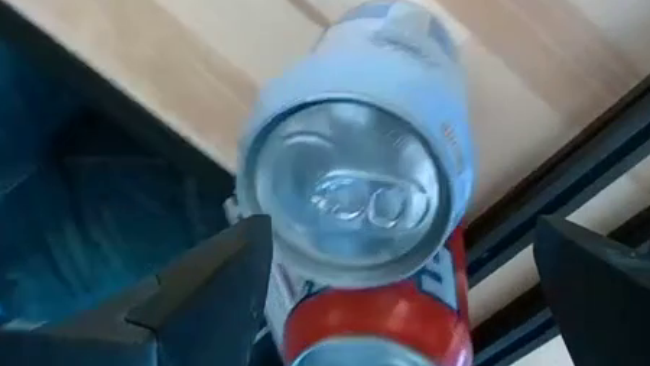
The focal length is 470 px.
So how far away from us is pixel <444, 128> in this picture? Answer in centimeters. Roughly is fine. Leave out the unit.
11
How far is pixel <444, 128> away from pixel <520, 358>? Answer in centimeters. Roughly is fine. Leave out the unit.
21
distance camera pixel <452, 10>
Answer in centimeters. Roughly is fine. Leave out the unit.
20
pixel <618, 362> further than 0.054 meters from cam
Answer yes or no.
yes
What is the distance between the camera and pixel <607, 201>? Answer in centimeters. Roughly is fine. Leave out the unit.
22
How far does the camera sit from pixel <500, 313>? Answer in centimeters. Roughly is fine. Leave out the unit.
27
